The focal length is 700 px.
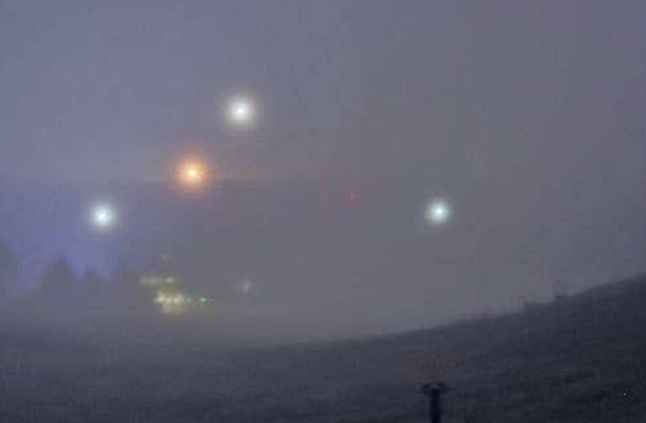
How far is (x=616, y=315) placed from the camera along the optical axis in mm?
23420

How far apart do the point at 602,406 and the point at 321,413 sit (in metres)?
7.53

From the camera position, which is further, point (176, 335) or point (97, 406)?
point (176, 335)

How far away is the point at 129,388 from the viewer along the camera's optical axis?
25.6 m

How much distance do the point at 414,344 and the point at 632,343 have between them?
39.8 feet

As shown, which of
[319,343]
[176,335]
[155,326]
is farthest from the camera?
[155,326]

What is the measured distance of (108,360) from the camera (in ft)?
109

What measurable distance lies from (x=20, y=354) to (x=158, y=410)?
16.7 m

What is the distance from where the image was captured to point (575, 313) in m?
26.4

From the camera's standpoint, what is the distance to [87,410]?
21.5 metres

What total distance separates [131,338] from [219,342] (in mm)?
6154

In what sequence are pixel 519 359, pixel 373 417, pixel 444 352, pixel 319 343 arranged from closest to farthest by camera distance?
pixel 373 417, pixel 519 359, pixel 444 352, pixel 319 343

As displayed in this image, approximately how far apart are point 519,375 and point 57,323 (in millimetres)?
47642

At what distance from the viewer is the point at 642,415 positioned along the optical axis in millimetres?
12950

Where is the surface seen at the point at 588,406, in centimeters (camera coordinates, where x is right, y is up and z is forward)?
(541, -397, 1470)

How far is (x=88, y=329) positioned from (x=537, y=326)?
39.0 metres

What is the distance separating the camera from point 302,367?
28380 mm

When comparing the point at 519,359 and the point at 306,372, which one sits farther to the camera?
the point at 306,372

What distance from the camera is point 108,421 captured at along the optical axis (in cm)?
1973

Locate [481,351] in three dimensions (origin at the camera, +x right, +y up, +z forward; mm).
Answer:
(5518, -4880, 24986)

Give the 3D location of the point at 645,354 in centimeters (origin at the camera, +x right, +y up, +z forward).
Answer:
(786, -347, 1760)

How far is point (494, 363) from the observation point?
22249 mm
